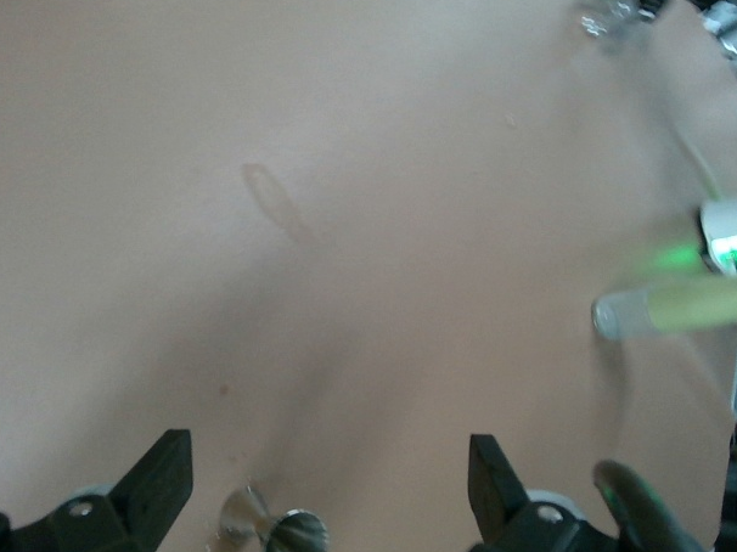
What move in the plane perpendicular to the gripper's axis makes the tool tip face the silvery hourglass measure located at (280, 538) head-on?
Slide 0.045 m left and 0.130 m down.

After a 0.3 m push forward along its pointing axis, is the end effector still shy of the silvery hourglass measure located at (280, 538)? True or false?
False

